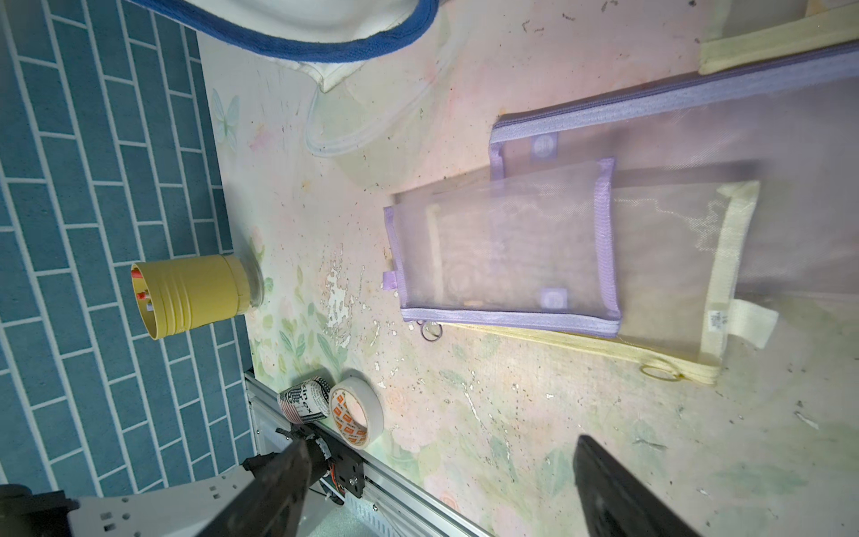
Does the purple pouch located at (503, 251) lie closer than 3 inches to the tips of the claw? Return a boolean. False
What is the depth gap between the gripper fingertips and the yellow pouch located at (674, 278), along the approach direction only? 4.7 inches
Which side of the fingers is the roll on, and how far over? Left 8.0 inches
Tool tip moves 5.1 inches along its heading. Still short of the tape afterwards? Return a boolean. True
